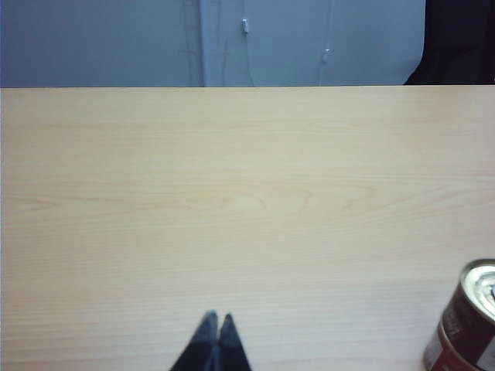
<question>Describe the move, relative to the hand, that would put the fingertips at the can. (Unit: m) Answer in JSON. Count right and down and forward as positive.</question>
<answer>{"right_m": 0.121, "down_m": 0.089, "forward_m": 0.062}</answer>
